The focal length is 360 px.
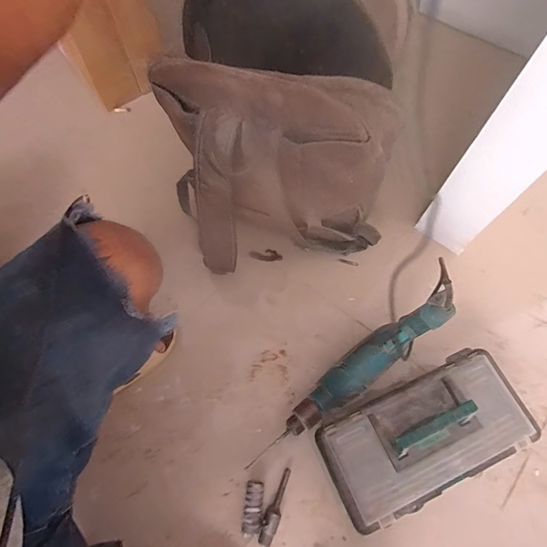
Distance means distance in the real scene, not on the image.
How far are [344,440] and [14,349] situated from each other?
16.16 inches

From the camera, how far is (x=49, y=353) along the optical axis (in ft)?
1.020

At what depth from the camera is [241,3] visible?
52.1 cm

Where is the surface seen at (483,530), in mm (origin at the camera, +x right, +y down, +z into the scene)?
(315, 385, 545)

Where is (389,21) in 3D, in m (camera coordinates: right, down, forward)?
(0.148, -0.322, 0.454)

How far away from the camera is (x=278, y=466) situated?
584 millimetres

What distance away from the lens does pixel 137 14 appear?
0.753 metres

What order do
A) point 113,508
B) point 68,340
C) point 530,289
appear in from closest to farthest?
point 68,340, point 113,508, point 530,289

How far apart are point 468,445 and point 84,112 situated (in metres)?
1.019

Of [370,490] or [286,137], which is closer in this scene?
[286,137]

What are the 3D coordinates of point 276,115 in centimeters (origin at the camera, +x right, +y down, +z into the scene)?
(0.3, -18.5, 41.8)

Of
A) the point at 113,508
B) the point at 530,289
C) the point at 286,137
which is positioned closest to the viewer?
the point at 286,137

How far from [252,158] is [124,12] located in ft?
1.893

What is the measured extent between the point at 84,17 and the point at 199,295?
2.049 feet

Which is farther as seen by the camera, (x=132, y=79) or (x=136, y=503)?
(x=132, y=79)

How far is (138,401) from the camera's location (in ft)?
2.088

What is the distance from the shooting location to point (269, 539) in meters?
0.547

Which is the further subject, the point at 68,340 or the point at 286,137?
the point at 286,137

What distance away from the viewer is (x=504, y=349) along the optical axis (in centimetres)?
65.0

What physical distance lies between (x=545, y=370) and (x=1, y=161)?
1.219 metres

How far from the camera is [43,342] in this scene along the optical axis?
0.997ft

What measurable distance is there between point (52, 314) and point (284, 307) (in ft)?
1.455

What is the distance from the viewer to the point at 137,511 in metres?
0.571
